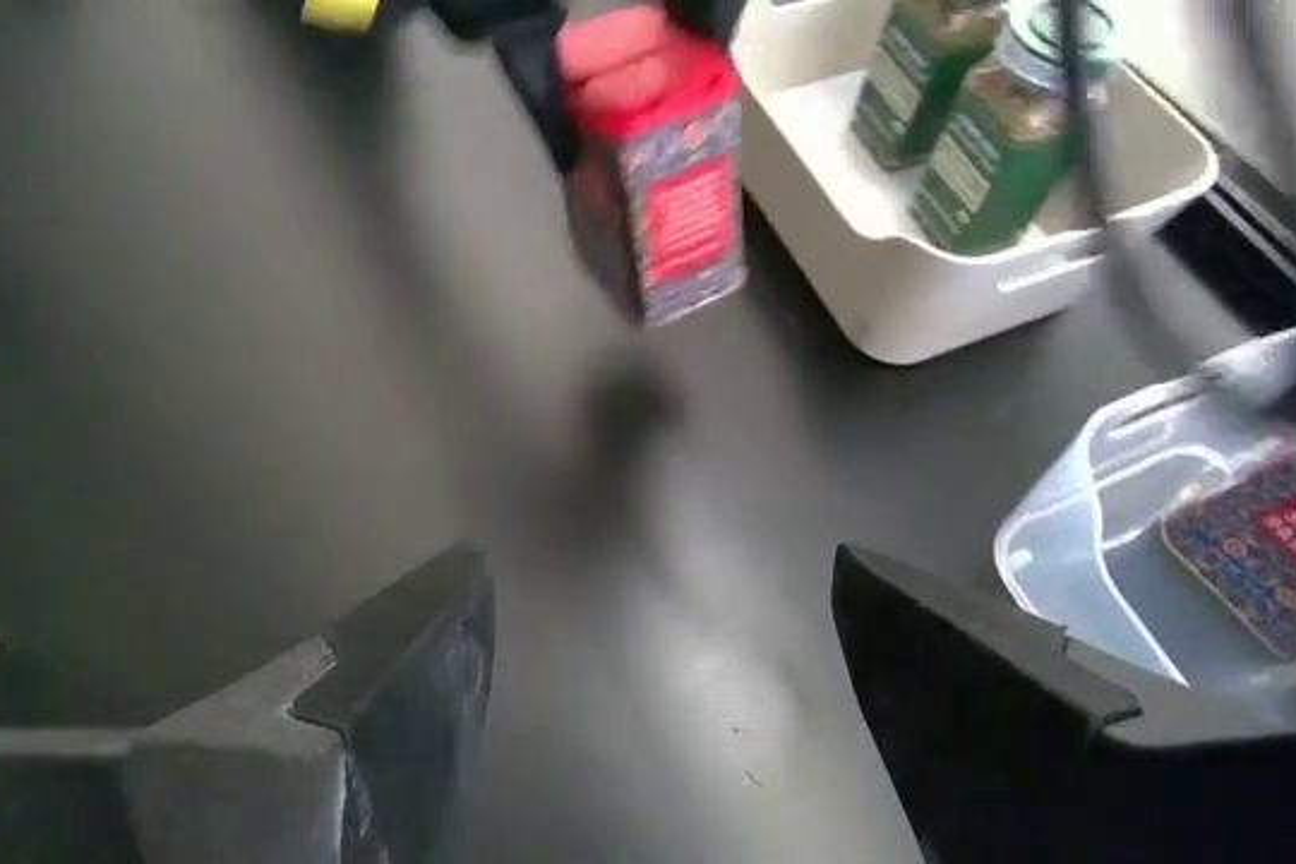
- To approach the green-lidded spice jar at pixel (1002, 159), should a gripper at the image's centre head right or left in the picture?
- right
- If this picture were projected onto a translucent screen, which side would the green-lidded spice jar be on for someone watching from behind it: right or left?
- left
